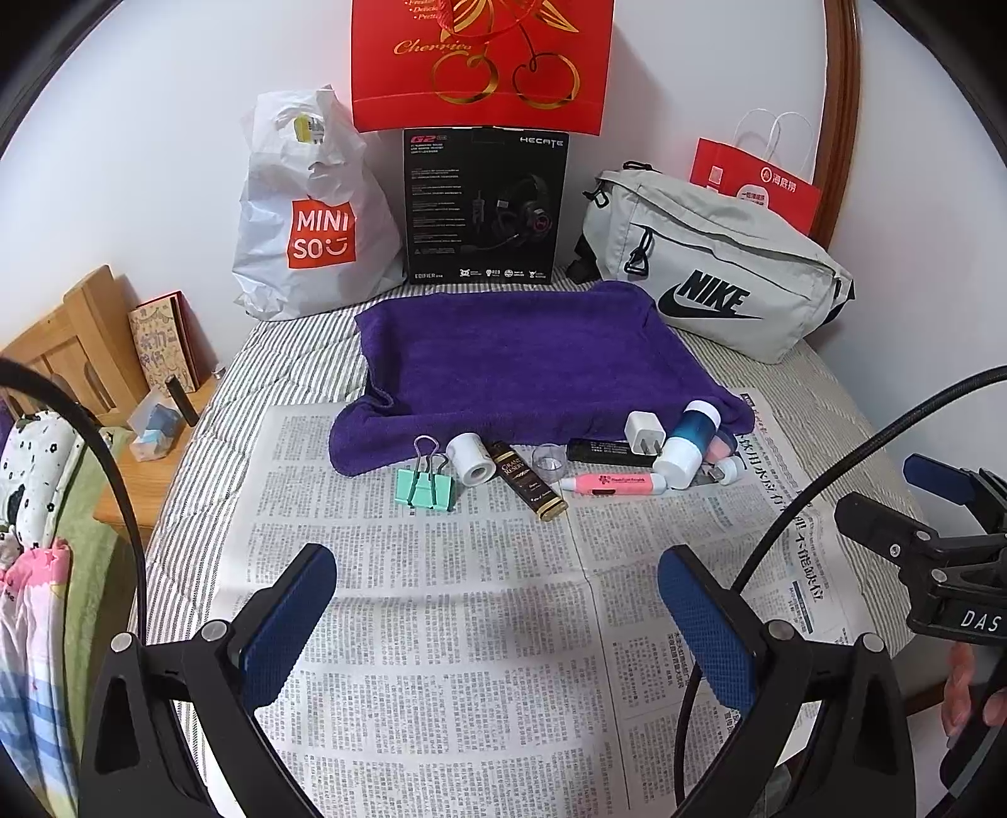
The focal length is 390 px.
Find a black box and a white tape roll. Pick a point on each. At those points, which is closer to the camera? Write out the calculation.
Black box: at (484, 191), depth ~ 43.2 cm
White tape roll: at (466, 452), depth ~ 29.0 cm
Comparison: 29.0 < 43.2
Closer: white tape roll
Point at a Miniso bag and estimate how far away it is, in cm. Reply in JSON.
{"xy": [320, 242], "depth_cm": 37.8}
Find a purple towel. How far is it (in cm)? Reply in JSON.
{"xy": [515, 367], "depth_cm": 39.5}
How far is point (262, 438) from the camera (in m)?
0.317
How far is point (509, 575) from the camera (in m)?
0.246
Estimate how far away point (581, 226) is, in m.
0.558
